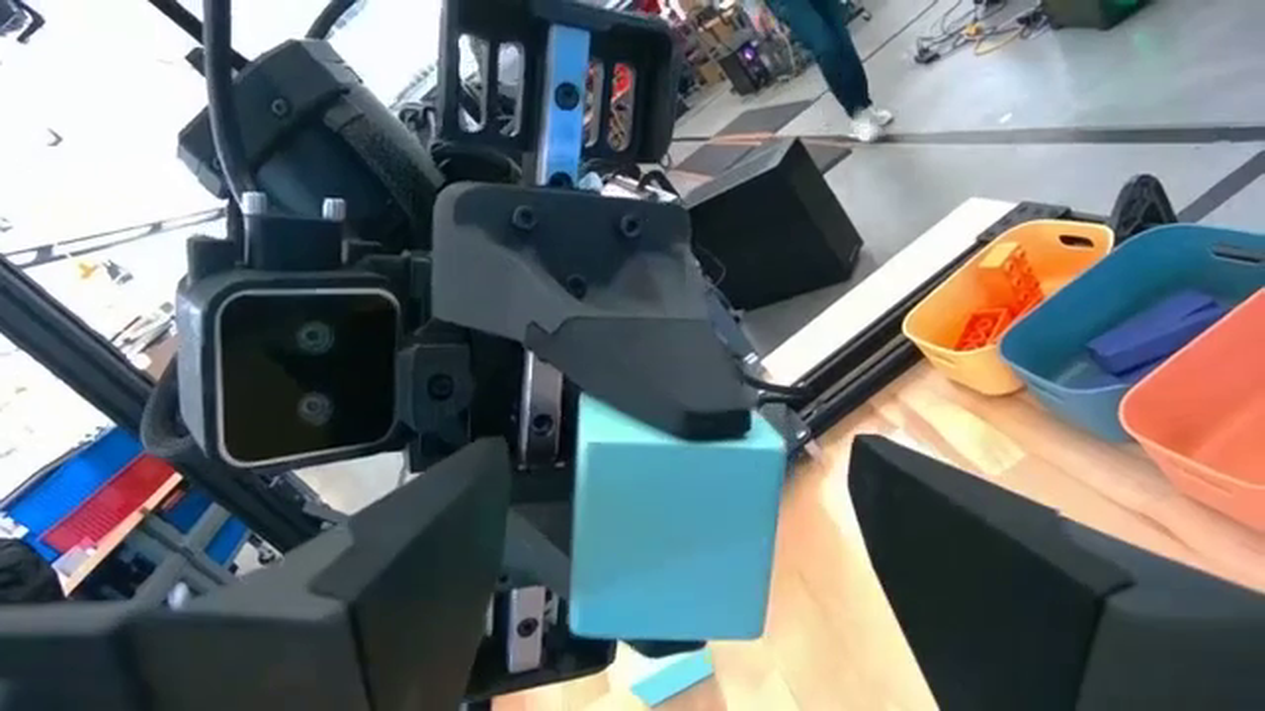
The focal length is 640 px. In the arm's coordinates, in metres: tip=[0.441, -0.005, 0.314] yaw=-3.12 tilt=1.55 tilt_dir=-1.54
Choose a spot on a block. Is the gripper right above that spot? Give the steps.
Block: pixel (671, 518)
Spot straight below the gripper: (691, 458)
Offset right in the picture ≈ -0.009 m
Offset up in the picture ≈ -0.003 m
Picture right, in the arm's axes = (cos(yaw), sin(yaw)) = (cos(-3.12), sin(-3.12)) = (-1.000, -0.022)
Picture up, in the arm's axes = (-sin(yaw), cos(yaw)) = (0.022, -1.000)
Move = offset right × picture right + offset up × picture up = -0.009 × (-1.000, -0.022) + (-0.003) × (0.022, -1.000) = (0.009, 0.003) m
New position = tip + move = (0.441, -0.005) + (0.009, 0.003) = (0.450, -0.002) m
Length of the move = √(0.009² + 0.003²) = 0.009 m
Lined up (within 0.02 m)? 0.009 < 0.02, so yes
